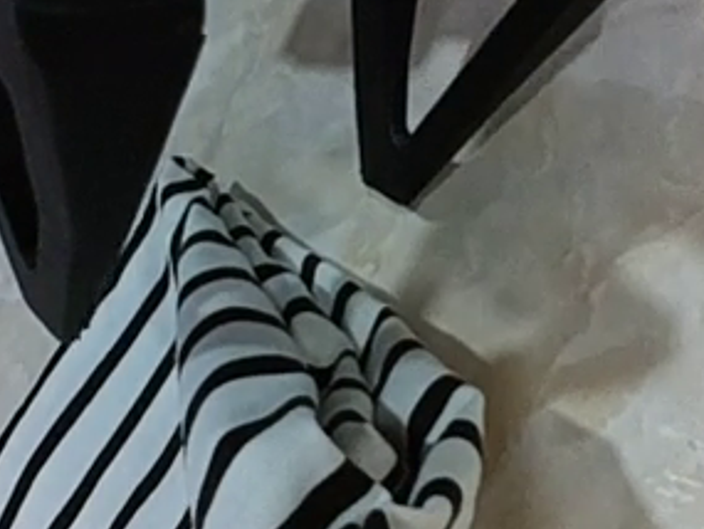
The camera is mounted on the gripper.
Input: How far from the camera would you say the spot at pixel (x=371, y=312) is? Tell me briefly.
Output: About 192 mm from the camera.
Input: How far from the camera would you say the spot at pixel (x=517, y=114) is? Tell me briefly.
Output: About 205 mm from the camera.
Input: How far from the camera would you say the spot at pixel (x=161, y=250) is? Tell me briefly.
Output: About 229 mm from the camera.
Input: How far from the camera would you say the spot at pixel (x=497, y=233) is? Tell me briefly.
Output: About 195 mm from the camera.
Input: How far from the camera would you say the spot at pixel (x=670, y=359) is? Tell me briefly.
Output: About 162 mm from the camera.
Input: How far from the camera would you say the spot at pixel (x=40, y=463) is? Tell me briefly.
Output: About 226 mm from the camera.
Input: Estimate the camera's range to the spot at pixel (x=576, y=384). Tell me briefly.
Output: 171 mm from the camera.
